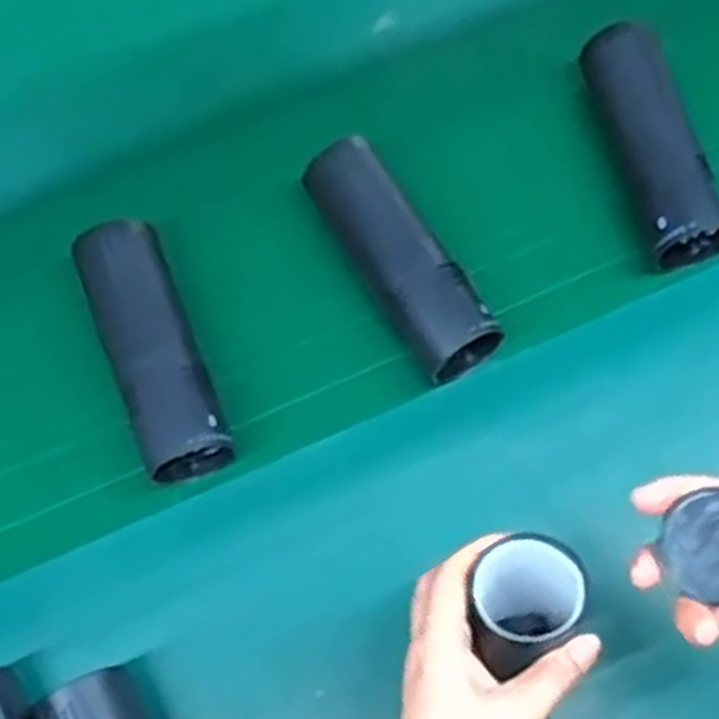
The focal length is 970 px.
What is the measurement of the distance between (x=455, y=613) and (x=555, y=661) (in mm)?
50

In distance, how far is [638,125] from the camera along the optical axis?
656mm

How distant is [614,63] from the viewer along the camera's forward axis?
2.206 ft

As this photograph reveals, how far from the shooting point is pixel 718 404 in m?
0.632

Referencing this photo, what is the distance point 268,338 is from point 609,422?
23.4 cm

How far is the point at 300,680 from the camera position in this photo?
58.7 cm

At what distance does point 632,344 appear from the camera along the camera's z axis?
25.71 inches

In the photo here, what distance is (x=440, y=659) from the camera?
415 mm

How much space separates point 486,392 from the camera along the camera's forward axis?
637 mm

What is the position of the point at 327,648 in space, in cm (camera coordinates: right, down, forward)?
(-1.9, 18.0, 59.5)

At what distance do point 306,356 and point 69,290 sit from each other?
17.1cm

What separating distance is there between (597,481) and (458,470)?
9.0cm

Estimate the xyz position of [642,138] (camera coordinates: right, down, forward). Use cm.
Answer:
(19.0, -14.5, 65.3)

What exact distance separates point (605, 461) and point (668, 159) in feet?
0.660

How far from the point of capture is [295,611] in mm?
604

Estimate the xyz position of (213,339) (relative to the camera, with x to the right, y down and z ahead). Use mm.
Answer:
(-94, -10, 672)

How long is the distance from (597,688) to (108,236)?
1.379ft

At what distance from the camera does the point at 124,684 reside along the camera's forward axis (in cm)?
56.3
